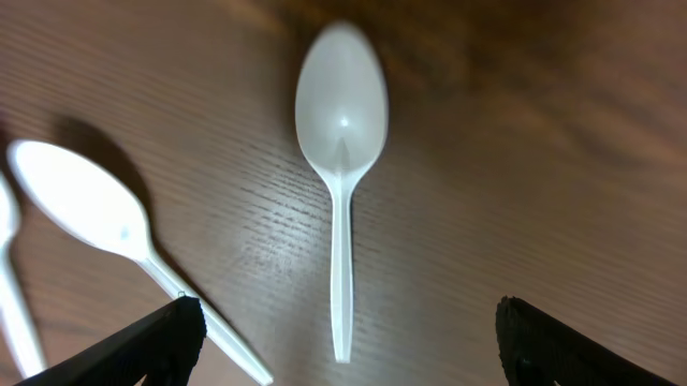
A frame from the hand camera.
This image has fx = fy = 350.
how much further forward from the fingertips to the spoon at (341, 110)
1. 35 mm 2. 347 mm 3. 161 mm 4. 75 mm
4.
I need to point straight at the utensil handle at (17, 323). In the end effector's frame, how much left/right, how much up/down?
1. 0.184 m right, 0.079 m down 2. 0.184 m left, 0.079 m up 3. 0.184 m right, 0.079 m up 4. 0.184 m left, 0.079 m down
4.
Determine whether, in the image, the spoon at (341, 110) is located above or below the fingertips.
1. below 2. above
2.
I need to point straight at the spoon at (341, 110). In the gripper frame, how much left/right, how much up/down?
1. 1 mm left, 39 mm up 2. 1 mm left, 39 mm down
1.
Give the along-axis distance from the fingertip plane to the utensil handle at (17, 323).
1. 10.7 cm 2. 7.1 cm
2.
